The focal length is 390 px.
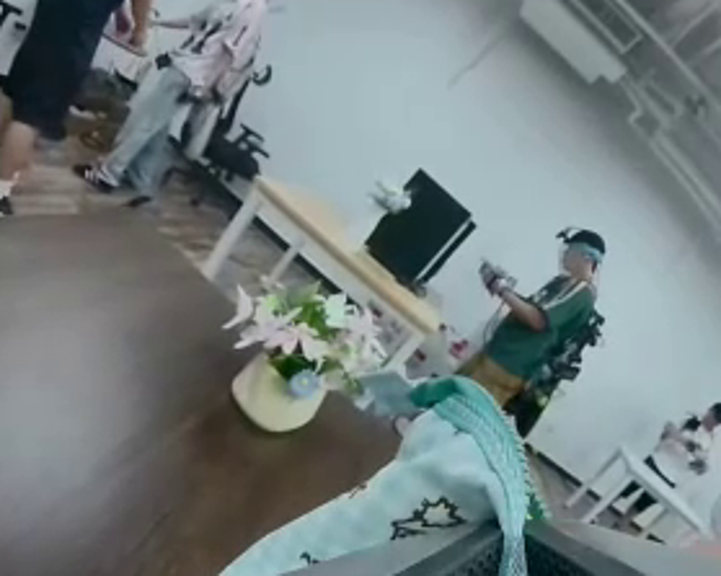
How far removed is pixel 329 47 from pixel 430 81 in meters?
0.952

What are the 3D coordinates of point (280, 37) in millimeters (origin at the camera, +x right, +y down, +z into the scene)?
(-842, -2245, 3456)

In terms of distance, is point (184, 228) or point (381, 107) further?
point (381, 107)

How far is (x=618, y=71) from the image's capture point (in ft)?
7.549

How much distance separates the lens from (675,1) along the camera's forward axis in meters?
1.862

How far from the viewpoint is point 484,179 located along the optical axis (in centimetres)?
319.2

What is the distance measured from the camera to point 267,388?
51.4 cm

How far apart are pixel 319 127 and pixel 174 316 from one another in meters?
3.208

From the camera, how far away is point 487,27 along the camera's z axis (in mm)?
3039

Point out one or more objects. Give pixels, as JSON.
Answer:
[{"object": "pencil pouch", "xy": [474, 461]}]

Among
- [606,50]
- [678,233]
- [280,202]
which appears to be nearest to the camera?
[280,202]

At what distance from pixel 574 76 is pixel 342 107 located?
6.721ft

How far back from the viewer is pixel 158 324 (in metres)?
0.570

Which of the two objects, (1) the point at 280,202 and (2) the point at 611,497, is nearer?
(1) the point at 280,202

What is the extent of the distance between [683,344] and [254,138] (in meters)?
4.408

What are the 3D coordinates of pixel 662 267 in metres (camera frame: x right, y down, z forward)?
(2.687, -0.259, 2.837)

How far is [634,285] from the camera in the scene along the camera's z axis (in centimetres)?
292.5

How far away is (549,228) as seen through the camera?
3090 mm
